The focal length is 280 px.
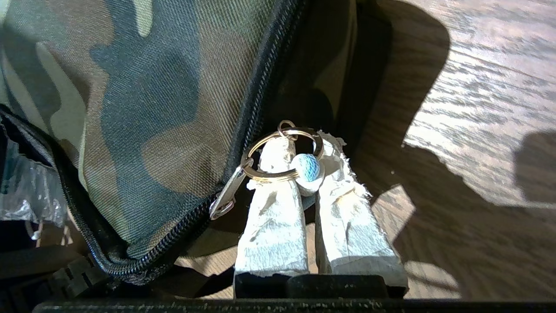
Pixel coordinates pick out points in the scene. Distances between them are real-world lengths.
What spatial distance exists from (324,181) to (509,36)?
18.3 cm

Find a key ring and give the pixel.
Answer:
[264, 176]

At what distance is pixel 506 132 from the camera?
0.608ft

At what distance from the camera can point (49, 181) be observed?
1.999ft

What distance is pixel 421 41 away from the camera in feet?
0.690

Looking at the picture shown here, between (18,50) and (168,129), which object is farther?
(18,50)

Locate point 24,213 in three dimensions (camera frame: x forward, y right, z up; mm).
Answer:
(620, -570, -125)

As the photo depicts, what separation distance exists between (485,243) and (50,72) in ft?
1.036

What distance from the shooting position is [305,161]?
3.67 inches

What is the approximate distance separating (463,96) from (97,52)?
23.6 centimetres

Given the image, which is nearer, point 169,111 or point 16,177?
point 169,111

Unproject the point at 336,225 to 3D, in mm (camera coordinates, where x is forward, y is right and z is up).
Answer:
(80, 17, -20)

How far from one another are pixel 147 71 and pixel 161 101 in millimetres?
17

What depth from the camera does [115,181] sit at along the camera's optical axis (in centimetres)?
15.0

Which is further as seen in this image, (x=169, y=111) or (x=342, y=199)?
(x=169, y=111)

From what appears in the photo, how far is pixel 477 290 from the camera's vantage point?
0.199 m

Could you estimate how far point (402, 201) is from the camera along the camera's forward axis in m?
0.226

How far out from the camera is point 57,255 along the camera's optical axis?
1.592 feet
